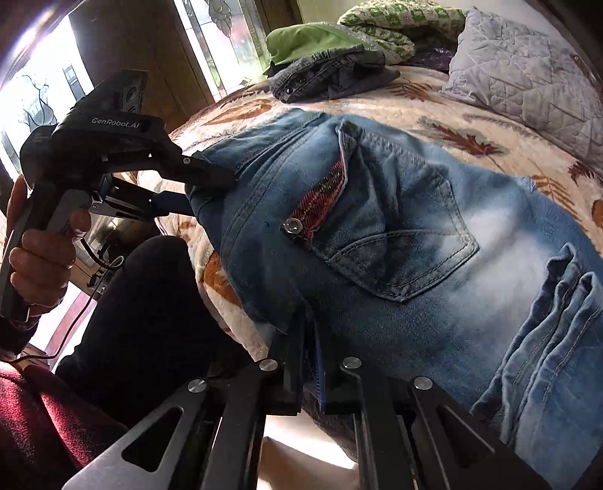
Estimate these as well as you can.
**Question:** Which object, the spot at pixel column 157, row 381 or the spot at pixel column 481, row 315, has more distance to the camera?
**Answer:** The spot at pixel column 157, row 381.

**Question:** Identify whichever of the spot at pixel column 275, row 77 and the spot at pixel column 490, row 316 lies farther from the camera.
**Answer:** The spot at pixel column 275, row 77.

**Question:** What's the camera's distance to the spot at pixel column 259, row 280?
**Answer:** 12.8 cm.

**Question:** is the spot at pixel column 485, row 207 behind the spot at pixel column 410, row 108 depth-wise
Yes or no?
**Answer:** No.

